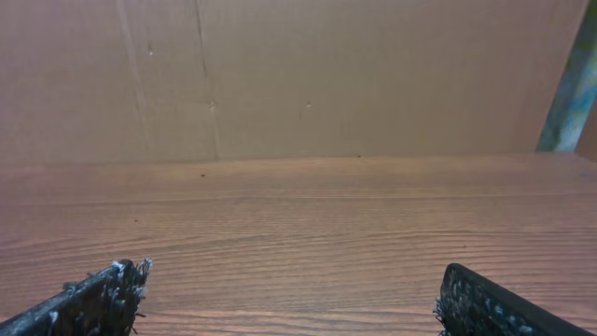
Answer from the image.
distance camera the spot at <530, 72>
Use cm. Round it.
roughly 57 cm
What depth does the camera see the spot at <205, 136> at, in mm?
roughly 635 mm
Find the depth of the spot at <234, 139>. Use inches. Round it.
roughly 25 in
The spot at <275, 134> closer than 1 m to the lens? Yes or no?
yes
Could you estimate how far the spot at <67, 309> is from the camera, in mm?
roughly 64 mm
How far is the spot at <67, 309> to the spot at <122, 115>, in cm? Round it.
roughly 65 cm
